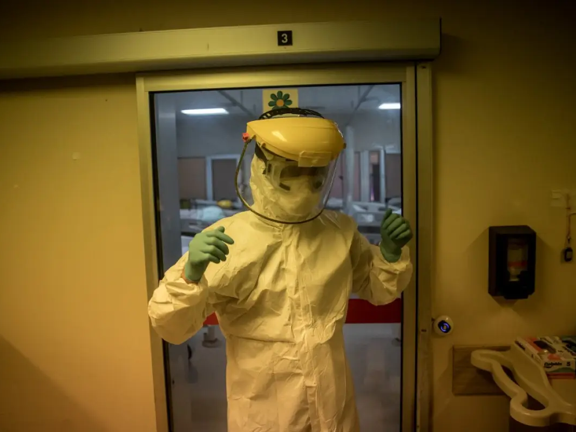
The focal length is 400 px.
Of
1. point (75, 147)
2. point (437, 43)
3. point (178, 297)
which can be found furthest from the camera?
point (75, 147)

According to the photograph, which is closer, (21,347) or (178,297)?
(178,297)

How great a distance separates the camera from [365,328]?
5.60 ft

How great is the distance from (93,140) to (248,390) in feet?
3.62

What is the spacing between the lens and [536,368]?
1.29m

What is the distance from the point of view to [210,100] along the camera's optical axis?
165cm

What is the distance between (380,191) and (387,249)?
459mm

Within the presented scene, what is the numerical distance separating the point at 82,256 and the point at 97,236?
11 cm

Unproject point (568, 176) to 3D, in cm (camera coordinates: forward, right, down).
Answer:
(143, 102, -14)

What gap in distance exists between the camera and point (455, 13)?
1.40 metres

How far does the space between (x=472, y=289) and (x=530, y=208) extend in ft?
1.19

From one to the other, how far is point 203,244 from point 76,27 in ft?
3.60

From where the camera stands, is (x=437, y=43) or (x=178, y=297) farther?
(x=437, y=43)

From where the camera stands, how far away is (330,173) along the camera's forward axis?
1211mm

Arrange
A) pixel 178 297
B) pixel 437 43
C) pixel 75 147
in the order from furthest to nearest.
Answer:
1. pixel 75 147
2. pixel 437 43
3. pixel 178 297

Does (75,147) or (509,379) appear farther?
(75,147)

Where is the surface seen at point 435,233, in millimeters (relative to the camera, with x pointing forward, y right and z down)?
(1470, 549, 63)

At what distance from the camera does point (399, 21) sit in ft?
4.25

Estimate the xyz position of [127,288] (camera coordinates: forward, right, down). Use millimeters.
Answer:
(1614, -639, 287)

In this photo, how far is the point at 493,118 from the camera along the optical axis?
4.67 feet

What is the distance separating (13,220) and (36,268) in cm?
21

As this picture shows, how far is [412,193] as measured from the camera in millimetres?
1430

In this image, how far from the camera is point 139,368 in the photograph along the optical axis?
164cm
